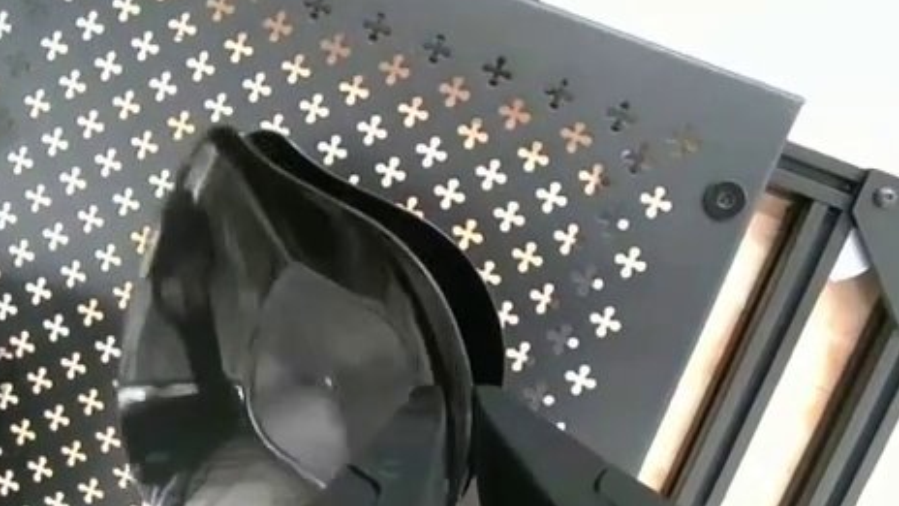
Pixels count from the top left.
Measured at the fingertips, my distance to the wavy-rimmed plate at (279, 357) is 2.1 inches.
